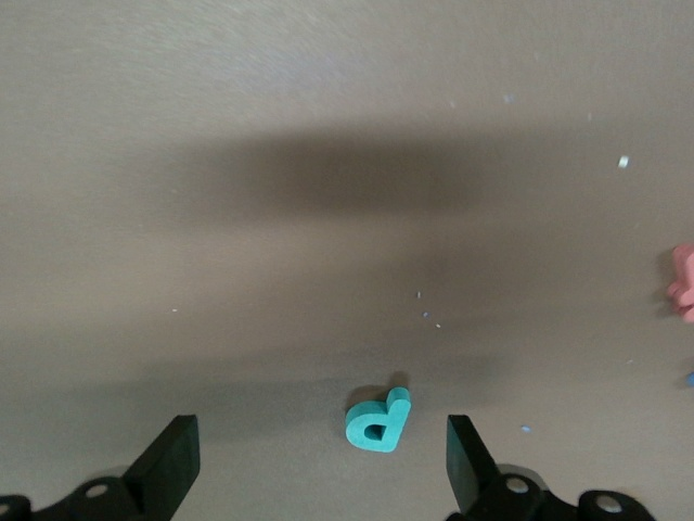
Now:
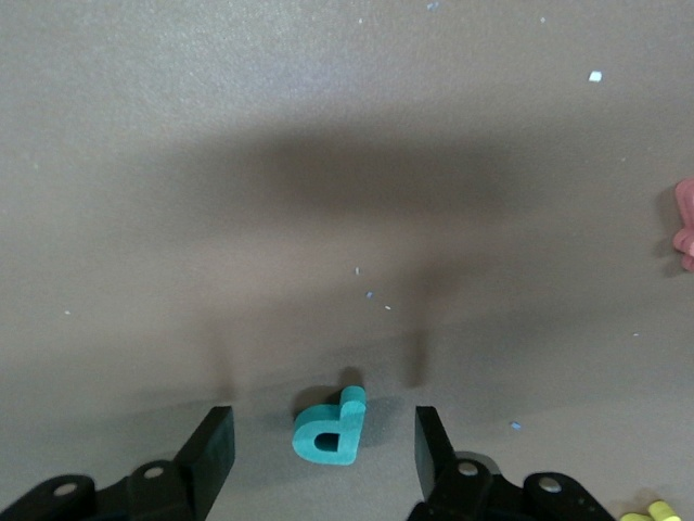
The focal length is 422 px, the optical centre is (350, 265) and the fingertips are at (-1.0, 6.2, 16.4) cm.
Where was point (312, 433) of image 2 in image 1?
[363, 424]
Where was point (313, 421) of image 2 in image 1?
[365, 414]
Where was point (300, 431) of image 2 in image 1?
[354, 422]
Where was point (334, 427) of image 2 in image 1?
[382, 420]
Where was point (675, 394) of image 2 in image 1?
[655, 411]
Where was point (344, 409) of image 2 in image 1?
[393, 406]
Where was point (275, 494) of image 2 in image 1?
[321, 473]
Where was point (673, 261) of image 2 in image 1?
[665, 306]
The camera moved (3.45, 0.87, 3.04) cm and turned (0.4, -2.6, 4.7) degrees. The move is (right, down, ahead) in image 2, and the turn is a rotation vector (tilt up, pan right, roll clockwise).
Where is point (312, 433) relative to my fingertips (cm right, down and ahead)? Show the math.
Same point in image 1: (363, 424)
Lens distortion: small
With the camera's turn undone = (363, 424) rotated by (-0.4, 2.6, -4.7) degrees = (395, 425)
Disparity in x = 395 - 312 = 83 px
Pixels from centre = 395 - 350 = 45 px
Depth = (focal length · move right - pixels from centre · move ahead) / disparity = (422 · 3.45 - 45 · 3.04) / 83 = (1455.9 - 136.8) / 83 = 1319.1 / 83 = 15.9 cm
Right of the camera = (x - centre x) · depth / focal length = (312 - 350) · 15.9 / 422 = -1.4 cm
Down from the camera = (y - centre y) · depth / focal length = (433 - 265) · 15.9 / 422 = 6.3 cm
From the fingertips = (right, down, depth) - fingertips = (-1.4, 6.3, 15.9) - (-1.0, 6.2, 16.4) = (-0.4, 0.1, -0.5) cm
Between the fingers? yes
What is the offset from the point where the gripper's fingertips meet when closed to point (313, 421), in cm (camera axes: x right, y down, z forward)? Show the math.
Same point in image 1: (365, 414)
Lens distortion: small
With the camera's turn undone = (365, 414) rotated by (-0.4, 2.6, -4.7) degrees = (397, 415)
Disparity in x = 397 - 313 = 84 px
Pixels from centre = 397 - 350 = 47 px
Depth = (focal length · move right - pixels from centre · move ahead) / disparity = (422 · 3.45 - 47 · 3.04) / 84 = (1455.9 - 142.88) / 84 = 1313.02 / 84 = 15.6 cm
Right of the camera = (x - centre x) · depth / focal length = (313 - 350) · 15.6 / 422 = -1.4 cm
Down from the camera = (y - centre y) · depth / focal length = (421 - 265) · 15.6 / 422 = 5.8 cm
From the fingertips = (right, down, depth) - fingertips = (-1.4, 5.8, 15.6) - (-1.0, 6.2, 16.4) = (-0.4, -0.4, -0.8) cm
Between the fingers? yes
